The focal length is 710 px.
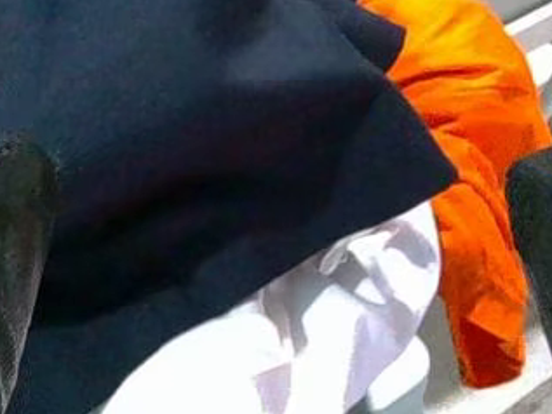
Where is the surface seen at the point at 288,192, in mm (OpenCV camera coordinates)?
(4, -5, 226)

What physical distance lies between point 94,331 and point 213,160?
0.07 meters

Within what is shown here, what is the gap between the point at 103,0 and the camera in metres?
0.21

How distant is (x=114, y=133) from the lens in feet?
0.67

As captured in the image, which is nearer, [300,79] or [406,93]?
[300,79]

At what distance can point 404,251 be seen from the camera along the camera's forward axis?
0.26 m

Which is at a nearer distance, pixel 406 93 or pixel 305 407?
pixel 305 407

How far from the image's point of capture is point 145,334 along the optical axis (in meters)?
0.22

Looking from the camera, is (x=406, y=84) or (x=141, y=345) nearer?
(x=141, y=345)

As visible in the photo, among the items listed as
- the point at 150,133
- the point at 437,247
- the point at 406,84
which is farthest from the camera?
the point at 406,84

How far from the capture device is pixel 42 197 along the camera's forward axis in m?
0.10

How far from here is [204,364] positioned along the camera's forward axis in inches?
8.55

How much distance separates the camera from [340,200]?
0.23m

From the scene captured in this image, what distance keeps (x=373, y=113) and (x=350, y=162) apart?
0.02 m

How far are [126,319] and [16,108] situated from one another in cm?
7.3

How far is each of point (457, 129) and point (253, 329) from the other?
0.14 meters

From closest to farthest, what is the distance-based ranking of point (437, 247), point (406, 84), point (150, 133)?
point (150, 133) → point (437, 247) → point (406, 84)

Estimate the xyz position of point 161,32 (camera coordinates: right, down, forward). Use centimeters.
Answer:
(-3.5, -5.3, 20.8)

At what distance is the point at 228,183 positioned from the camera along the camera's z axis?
21.8 centimetres

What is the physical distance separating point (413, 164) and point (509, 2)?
477mm

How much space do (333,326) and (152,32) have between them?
0.370ft

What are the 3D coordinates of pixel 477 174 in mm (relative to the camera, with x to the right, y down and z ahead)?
(83, -13, 291)

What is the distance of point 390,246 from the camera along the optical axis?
25.9cm
